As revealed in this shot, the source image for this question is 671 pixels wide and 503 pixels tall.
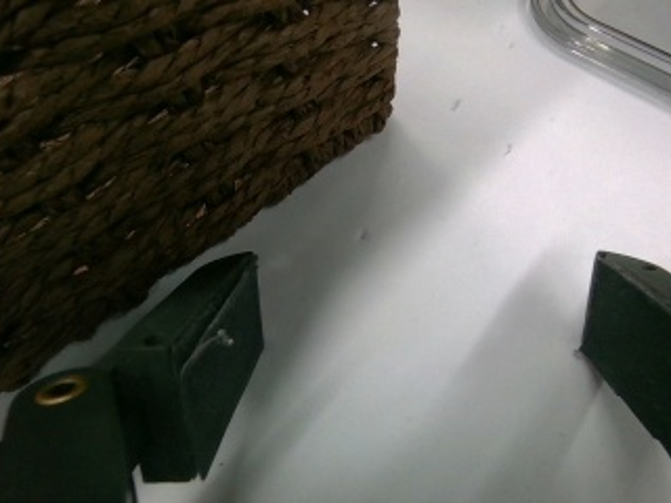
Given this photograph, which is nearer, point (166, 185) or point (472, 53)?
point (166, 185)

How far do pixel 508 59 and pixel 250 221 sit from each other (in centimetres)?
10.0

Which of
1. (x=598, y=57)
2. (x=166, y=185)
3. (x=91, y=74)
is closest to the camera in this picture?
(x=91, y=74)

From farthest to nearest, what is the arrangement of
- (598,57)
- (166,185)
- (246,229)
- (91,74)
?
(598,57) → (246,229) → (166,185) → (91,74)

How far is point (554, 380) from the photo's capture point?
94mm

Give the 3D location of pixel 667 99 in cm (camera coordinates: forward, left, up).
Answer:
(13.1, -10.4, 4.8)

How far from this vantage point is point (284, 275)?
11.2cm

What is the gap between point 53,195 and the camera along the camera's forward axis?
8.1 cm

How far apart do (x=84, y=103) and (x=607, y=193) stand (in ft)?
0.395

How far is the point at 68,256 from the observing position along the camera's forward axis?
3.49 inches

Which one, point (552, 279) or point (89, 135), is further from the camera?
point (552, 279)

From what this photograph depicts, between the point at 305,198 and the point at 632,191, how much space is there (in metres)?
0.089

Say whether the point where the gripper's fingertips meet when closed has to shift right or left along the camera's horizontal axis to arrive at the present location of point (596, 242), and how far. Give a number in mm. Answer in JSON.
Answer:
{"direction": "right", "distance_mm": 46}

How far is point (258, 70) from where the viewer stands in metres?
0.091

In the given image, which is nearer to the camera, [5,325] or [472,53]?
[5,325]

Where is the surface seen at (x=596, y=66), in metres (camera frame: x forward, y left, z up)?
(0.139, -0.085, 0.061)

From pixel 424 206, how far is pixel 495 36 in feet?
0.249

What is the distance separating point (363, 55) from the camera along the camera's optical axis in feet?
0.351

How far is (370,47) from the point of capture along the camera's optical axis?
0.352ft

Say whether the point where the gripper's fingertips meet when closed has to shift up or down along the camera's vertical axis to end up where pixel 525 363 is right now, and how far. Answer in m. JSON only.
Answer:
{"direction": "down", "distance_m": 0.017}

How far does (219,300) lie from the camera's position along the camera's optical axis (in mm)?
74

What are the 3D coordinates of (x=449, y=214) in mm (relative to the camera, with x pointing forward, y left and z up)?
(117, -30, 10)

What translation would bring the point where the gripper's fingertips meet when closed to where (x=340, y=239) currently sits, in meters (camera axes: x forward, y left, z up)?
(0.004, 0.019, 0.010)

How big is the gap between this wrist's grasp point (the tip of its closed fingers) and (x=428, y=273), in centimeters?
0.4

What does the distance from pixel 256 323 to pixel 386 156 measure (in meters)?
0.064

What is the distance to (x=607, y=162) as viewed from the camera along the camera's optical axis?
0.121 m
